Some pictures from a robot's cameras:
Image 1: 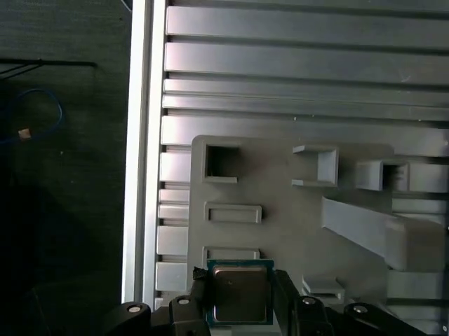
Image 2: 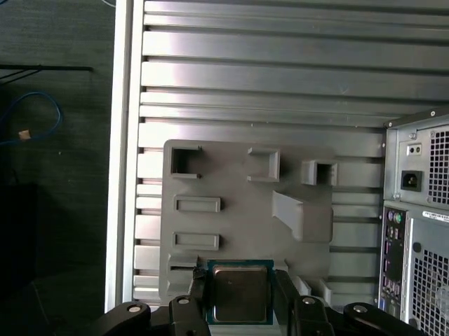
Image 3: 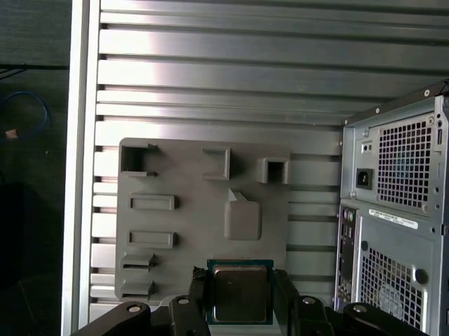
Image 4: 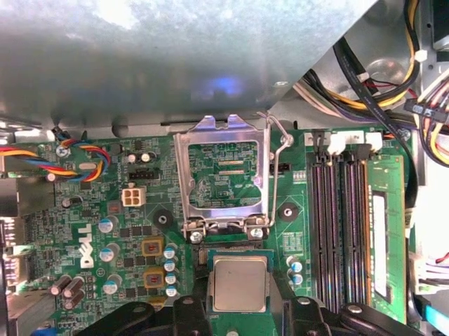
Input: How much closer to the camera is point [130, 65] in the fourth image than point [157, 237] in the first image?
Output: 23 cm
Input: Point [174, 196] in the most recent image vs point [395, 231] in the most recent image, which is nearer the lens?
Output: point [395, 231] in the most recent image
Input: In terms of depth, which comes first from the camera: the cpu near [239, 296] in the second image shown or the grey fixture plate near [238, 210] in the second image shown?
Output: the cpu
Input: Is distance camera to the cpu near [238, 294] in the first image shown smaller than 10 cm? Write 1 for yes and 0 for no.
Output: 0
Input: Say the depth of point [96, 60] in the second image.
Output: roughly 119 cm
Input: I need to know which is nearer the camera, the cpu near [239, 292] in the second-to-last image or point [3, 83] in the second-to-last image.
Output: the cpu near [239, 292] in the second-to-last image
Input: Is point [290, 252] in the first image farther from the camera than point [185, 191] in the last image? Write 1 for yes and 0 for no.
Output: 1
